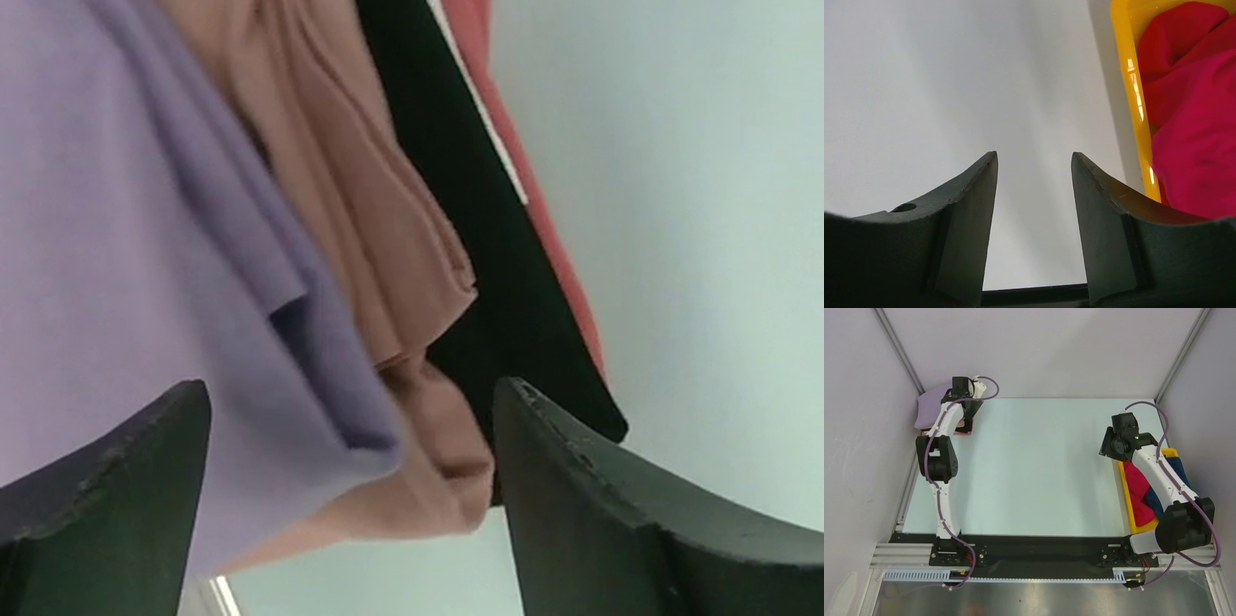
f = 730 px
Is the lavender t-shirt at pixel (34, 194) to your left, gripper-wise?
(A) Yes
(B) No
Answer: A
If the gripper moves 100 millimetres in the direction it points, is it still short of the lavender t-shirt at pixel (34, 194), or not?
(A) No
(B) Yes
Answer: A
